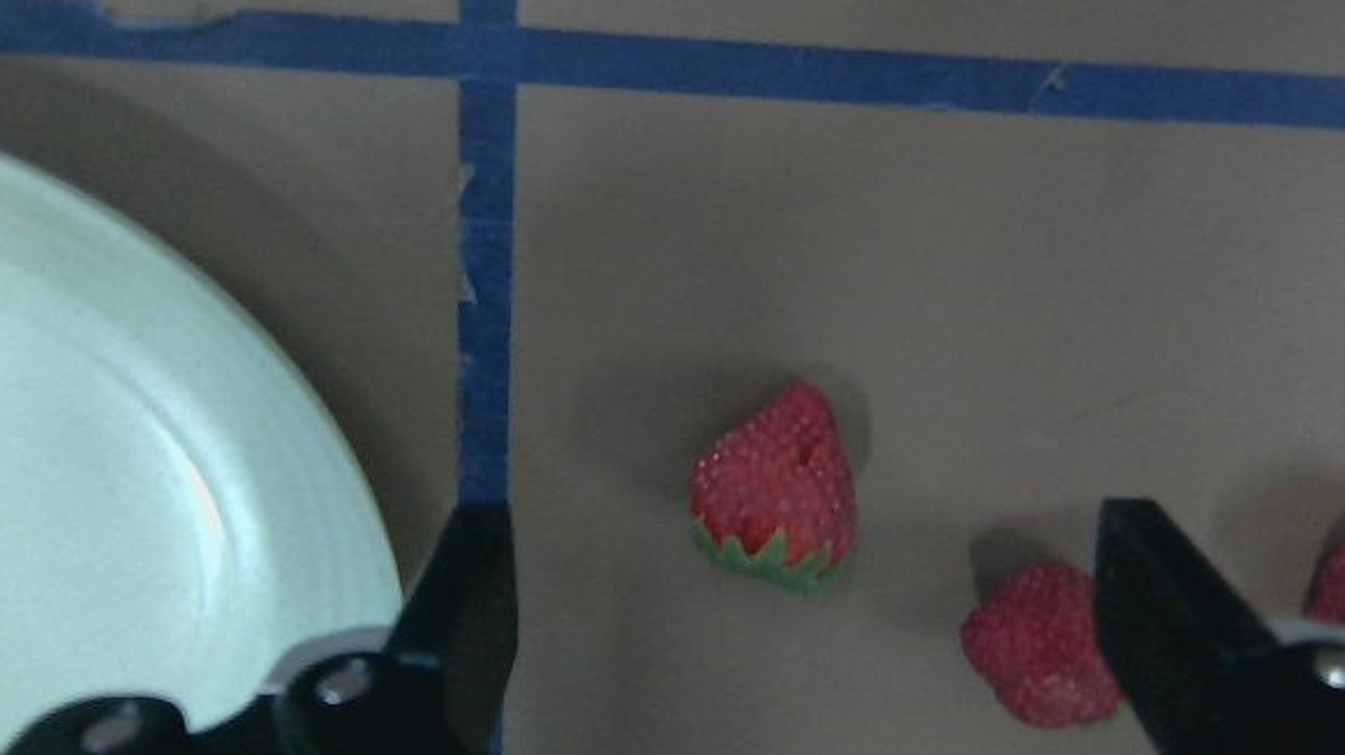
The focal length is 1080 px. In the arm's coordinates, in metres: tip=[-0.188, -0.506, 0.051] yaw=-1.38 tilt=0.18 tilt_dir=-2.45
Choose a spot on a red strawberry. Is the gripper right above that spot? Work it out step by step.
Red strawberry: at (770, 488)
Going straight down, the gripper lands at: (772, 405)
Gap right in the picture ≈ -0.002 m
Gap up in the picture ≈ -0.010 m
Picture right, in the arm's axes = (cos(yaw), sin(yaw)) = (cos(-1.38), sin(-1.38)) = (0.190, -0.982)
Picture up, in the arm's axes = (-sin(yaw), cos(yaw)) = (0.982, 0.190)
Move = gap right * picture right + gap up * picture up = -0.002 * (0.190, -0.982) + (-0.010) * (0.982, 0.190) = (-0.010, 0.000) m
New position = tip + move = (-0.188, -0.506) + (-0.010, 0.000) = (-0.198, -0.506) m
Distance to move = sqrt((-0.010)^2 + 0.000^2) = 0.010 m
Lined up (within 0.02 m)? 0.010 < 0.02, so yes
